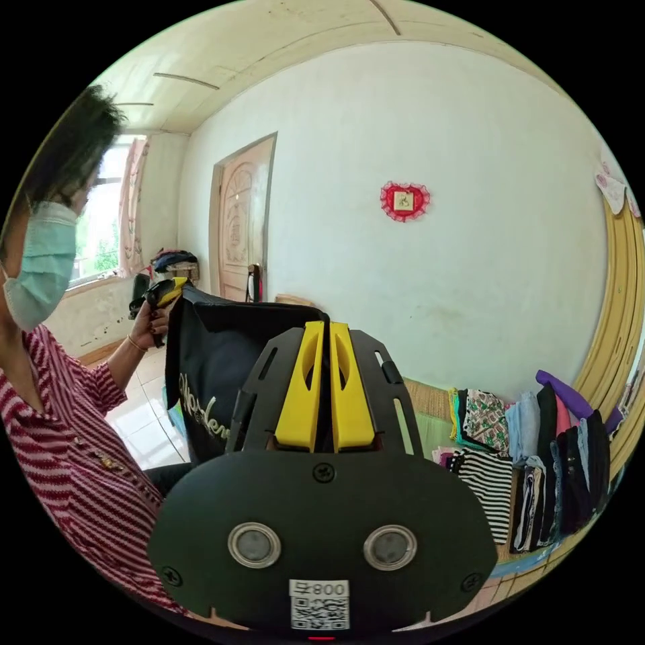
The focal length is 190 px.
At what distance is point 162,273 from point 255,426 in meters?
2.920

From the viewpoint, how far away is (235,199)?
5.262 ft

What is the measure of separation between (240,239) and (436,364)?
2079 mm

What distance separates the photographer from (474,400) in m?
0.857

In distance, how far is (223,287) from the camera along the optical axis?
217.5cm

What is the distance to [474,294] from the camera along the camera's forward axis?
852 mm

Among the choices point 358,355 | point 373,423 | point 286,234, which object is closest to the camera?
point 373,423

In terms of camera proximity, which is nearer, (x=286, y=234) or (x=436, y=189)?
(x=436, y=189)

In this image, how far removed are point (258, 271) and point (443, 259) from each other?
1485mm

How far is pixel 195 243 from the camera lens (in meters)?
2.154

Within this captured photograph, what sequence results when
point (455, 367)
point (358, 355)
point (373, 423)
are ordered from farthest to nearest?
point (455, 367)
point (358, 355)
point (373, 423)

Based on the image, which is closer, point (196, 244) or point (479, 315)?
point (479, 315)

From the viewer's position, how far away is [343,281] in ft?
4.145

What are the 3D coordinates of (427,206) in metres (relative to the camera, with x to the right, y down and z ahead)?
(0.577, -0.689, 0.834)

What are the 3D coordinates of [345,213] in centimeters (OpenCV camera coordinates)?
(13.3, -75.3, 109.4)

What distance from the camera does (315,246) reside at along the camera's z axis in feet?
4.216

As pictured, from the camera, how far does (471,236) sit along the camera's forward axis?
0.761 m

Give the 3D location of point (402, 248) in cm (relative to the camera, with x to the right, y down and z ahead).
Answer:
(45.7, -47.2, 99.5)

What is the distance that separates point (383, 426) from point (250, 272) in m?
1.811

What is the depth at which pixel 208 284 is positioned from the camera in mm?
2187

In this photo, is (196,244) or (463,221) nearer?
(463,221)

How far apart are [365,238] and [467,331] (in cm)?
84.6

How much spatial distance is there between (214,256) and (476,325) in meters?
2.746
